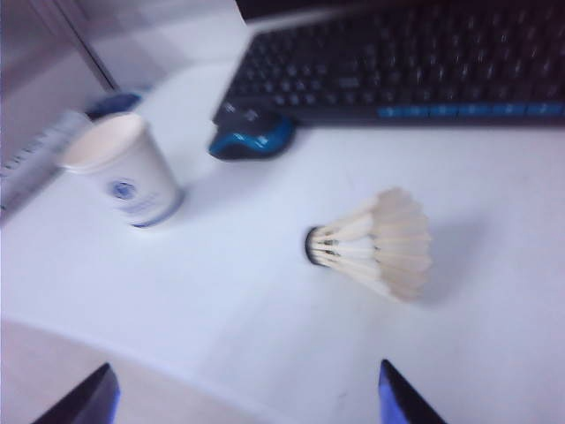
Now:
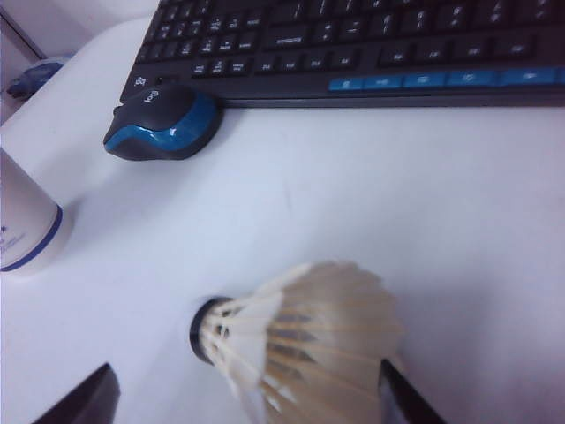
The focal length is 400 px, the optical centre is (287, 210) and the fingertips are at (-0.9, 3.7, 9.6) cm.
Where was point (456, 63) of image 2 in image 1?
[464, 101]
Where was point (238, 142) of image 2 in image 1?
[310, 149]
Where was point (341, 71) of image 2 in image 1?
[386, 104]
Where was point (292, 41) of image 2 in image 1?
[352, 85]
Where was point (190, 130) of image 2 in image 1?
[278, 140]
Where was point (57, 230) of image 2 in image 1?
[182, 203]
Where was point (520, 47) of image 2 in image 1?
[504, 92]
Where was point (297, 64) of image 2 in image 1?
[355, 99]
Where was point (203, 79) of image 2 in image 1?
[283, 108]
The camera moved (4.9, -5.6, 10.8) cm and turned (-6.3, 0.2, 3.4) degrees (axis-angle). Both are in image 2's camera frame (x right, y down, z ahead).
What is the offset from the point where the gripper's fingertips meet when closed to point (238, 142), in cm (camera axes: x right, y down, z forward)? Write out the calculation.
Same point in image 1: (310, 149)
Lens distortion: small
Corrected for the turn = (310, 149) rotated by (6.3, -0.2, -3.4) degrees = (304, 102)
Shift in x = 304 - 238 = 66 px
Pixels from centre = 304 - 287 = 17 px
Depth = (focal length * move right - pixels from centre * move ahead) / shift = (400 * 4.9 - 17 * 10.8) / 66 = (1960 - 183.6) / 66 = 1776.4 / 66 = 26.9 cm
Right of the camera = (x - centre x) * depth / focal length = (238 - 287) * 26.9 / 400 = -3.3 cm
Down from the camera = (y - centre y) * depth / focal length = (142 - 210) * 26.9 / 400 = -4.6 cm
From the fingertips = (right, down, depth) - fingertips = (-3.3, -4.6, 26.9) - (-0.9, 3.7, 9.6) = (-2.4, -8.3, 17.3) cm
Between the fingers? no
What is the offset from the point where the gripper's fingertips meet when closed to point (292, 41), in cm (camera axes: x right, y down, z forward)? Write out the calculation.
Same point in image 1: (352, 85)
Lens distortion: small
Corrected for the turn = (352, 85) rotated by (6.3, -0.2, -3.4) degrees = (344, 31)
Shift in x = 344 - 292 = 52 px
Pixels from centre = 344 - 287 = 57 px
Depth = (focal length * move right - pixels from centre * move ahead) / shift = (400 * 4.9 - 57 * 10.8) / 52 = (1960 - 615.6) / 52 = 1344.4 / 52 = 25.9 cm
Right of the camera = (x - centre x) * depth / focal length = (292 - 287) * 25.9 / 400 = 0.3 cm
Down from the camera = (y - centre y) * depth / focal length = (41 - 210) * 25.9 / 400 = -10.9 cm
From the fingertips = (right, down, depth) - fingertips = (0.3, -10.9, 25.9) - (-0.9, 3.7, 9.6) = (1.2, -14.6, 16.3) cm
Between the fingers? no
